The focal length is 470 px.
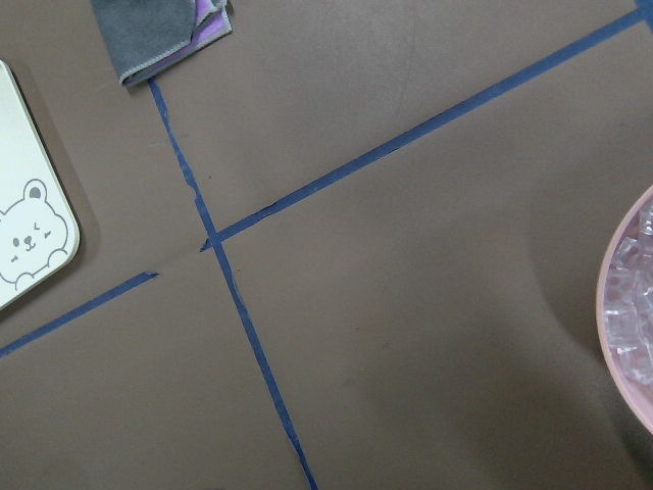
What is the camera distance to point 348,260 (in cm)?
41.8

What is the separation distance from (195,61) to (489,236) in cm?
32.5

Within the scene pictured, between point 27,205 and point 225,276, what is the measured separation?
262mm

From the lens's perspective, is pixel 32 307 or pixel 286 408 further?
pixel 32 307

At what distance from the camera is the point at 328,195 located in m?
0.423

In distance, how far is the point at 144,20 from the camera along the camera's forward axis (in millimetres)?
470

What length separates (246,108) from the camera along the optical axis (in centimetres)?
44.8

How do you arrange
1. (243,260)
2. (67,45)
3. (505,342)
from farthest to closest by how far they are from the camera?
(67,45) → (243,260) → (505,342)

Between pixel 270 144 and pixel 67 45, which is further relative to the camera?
pixel 67 45

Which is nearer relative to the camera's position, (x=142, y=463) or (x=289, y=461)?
(x=289, y=461)

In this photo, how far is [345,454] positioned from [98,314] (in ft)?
0.964

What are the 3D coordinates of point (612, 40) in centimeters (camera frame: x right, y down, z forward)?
(21.6, -15.4, 35.6)

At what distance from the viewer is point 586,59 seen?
0.361 m

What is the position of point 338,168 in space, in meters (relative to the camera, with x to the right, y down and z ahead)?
(0.009, -0.067, 0.421)

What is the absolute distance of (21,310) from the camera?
533 millimetres

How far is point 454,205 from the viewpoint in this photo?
1.280 ft

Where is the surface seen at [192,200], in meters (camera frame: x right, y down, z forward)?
(-0.134, -0.042, 0.466)

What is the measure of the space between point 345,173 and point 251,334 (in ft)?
0.573

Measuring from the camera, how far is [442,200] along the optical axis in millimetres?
393

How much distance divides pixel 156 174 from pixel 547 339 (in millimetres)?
390

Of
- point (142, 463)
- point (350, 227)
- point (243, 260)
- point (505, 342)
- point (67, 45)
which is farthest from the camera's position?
point (67, 45)

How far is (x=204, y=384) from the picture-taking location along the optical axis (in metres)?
0.462

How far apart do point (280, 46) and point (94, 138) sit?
0.742 ft
